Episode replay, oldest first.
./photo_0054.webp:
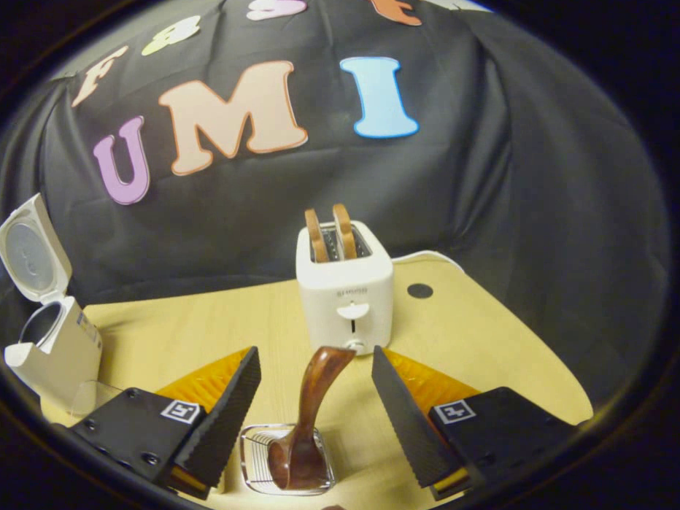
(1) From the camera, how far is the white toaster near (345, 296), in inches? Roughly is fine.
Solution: 11 inches
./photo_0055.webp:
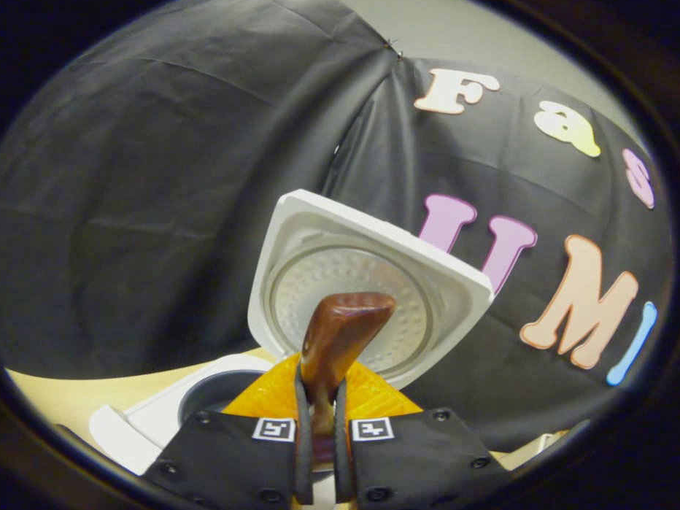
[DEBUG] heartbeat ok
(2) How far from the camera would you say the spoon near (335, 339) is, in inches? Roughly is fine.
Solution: 3 inches
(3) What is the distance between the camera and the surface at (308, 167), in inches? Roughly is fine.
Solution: 28 inches
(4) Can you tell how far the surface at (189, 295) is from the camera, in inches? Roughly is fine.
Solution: 24 inches
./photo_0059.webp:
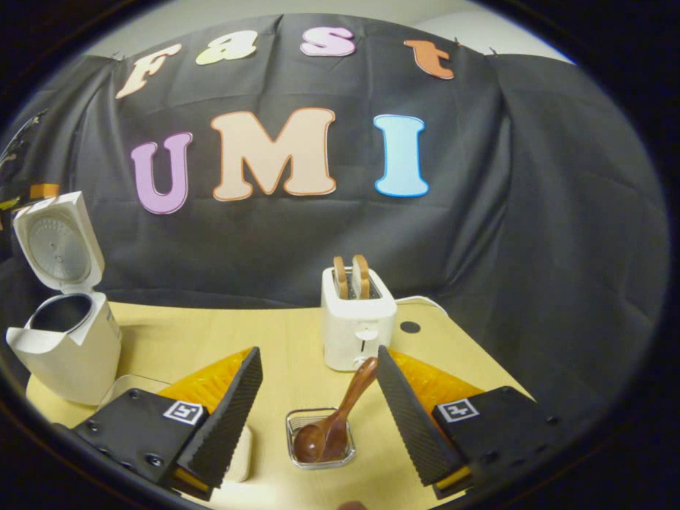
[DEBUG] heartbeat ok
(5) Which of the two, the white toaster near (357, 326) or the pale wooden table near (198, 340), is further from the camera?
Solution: the pale wooden table
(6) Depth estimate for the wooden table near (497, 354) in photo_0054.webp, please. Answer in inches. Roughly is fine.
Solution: 11 inches
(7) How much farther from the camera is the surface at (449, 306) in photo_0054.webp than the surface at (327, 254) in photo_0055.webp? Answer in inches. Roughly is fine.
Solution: 8 inches
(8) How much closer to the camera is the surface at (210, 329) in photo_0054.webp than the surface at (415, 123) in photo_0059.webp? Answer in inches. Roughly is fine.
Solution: 9 inches
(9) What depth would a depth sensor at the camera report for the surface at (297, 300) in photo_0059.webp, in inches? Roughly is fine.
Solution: 30 inches
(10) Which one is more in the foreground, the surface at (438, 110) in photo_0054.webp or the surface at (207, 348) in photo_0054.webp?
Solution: the surface at (207, 348) in photo_0054.webp
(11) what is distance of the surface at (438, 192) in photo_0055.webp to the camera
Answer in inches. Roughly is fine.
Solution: 20 inches
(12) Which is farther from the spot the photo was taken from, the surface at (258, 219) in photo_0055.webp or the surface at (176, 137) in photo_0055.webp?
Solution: the surface at (258, 219) in photo_0055.webp
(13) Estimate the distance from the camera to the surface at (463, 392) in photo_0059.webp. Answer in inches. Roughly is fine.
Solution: 3 inches
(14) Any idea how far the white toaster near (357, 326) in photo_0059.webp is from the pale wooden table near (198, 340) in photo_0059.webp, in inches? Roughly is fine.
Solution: 16 inches
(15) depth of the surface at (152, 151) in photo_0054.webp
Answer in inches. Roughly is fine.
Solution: 16 inches
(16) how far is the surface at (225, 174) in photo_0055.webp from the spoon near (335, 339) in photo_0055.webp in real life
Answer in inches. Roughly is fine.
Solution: 26 inches
